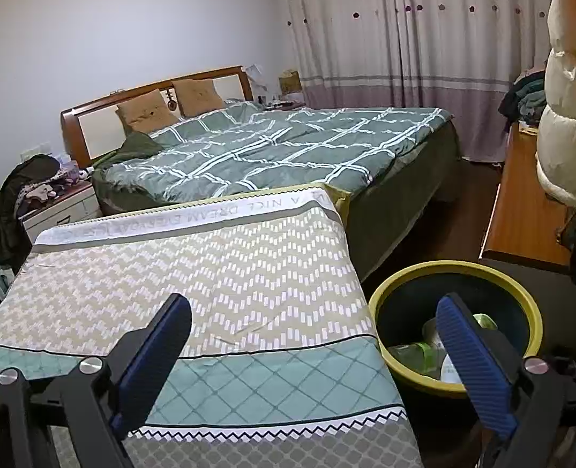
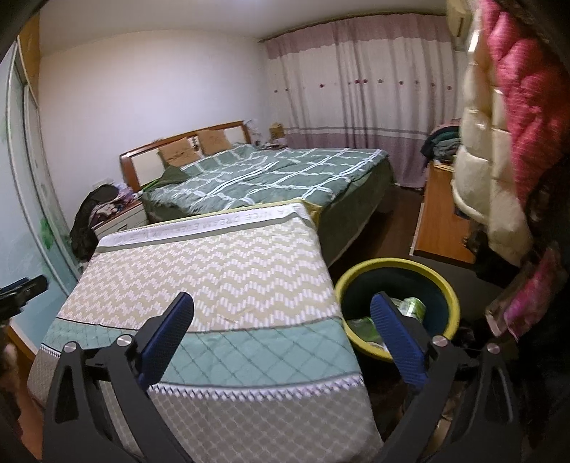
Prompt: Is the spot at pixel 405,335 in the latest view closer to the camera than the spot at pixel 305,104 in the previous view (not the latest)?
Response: Yes

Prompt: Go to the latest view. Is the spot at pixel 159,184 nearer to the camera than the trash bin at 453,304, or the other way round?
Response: trash bin at 453,304

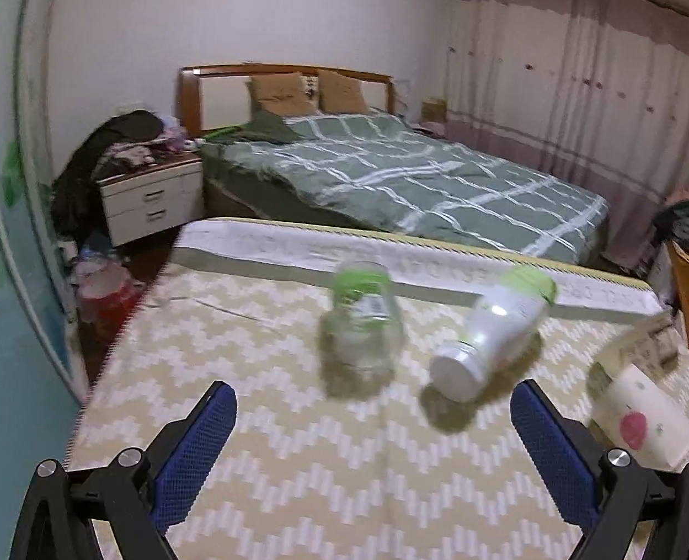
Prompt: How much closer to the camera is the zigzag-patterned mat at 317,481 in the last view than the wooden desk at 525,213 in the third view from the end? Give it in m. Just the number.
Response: 0.59

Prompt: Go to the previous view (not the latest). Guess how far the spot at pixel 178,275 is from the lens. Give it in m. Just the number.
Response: 0.39

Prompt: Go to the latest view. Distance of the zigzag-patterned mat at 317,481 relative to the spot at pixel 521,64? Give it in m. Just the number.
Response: 3.44

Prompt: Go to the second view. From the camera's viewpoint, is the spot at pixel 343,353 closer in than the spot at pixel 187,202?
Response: Yes

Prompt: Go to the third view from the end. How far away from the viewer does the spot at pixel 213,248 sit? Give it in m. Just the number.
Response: 0.51

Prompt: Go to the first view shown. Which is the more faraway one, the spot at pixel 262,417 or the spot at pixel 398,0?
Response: spot at pixel 398,0

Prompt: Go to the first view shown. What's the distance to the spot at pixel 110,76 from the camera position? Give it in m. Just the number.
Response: 2.17

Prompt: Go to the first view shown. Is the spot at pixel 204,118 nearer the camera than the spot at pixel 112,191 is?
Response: No

